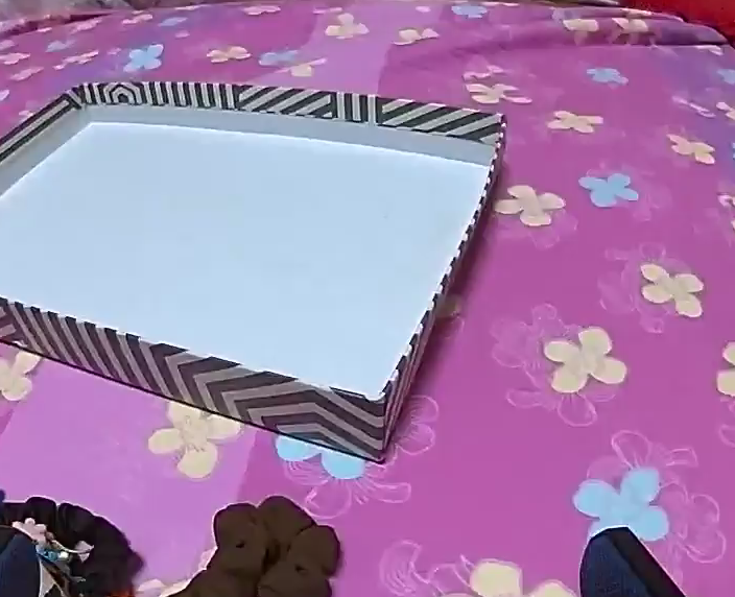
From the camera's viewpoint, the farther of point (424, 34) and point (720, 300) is point (424, 34).
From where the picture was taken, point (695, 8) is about 0.661 m away.
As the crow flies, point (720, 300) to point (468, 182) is 0.158 m.
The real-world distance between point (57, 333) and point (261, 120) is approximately 0.224 m.
